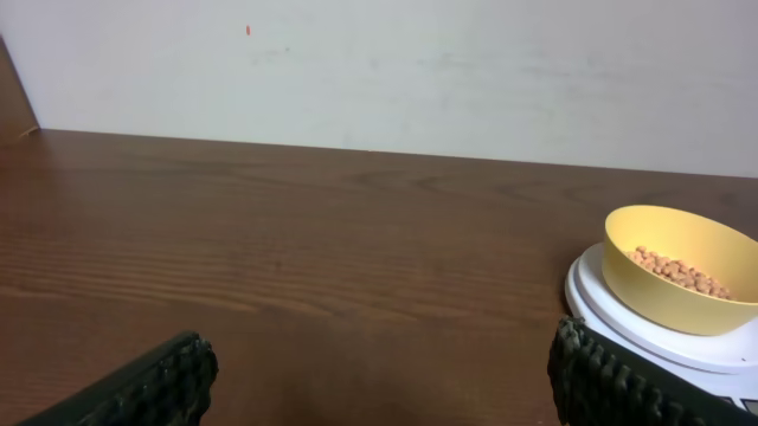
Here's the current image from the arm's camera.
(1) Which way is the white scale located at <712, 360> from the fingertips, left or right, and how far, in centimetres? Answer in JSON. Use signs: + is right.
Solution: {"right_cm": 22.5}
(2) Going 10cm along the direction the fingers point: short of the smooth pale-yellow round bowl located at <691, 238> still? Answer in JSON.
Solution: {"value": true}
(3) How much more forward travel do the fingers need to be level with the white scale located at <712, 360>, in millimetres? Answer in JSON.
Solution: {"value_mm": 119}
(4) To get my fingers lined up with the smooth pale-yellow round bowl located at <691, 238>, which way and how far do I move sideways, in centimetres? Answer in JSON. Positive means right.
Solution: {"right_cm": 26.6}
